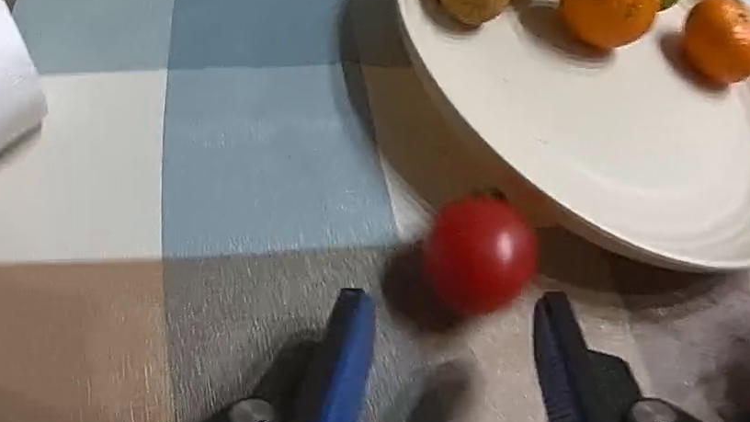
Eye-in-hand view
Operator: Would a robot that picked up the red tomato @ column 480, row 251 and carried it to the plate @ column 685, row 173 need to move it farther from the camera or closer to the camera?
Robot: Farther.
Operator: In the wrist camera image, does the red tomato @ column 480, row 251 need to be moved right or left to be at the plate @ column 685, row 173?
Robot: Right.
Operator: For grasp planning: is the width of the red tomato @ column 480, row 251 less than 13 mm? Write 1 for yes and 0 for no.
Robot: 0
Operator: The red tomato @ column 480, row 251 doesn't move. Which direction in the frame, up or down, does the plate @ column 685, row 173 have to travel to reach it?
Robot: Down.
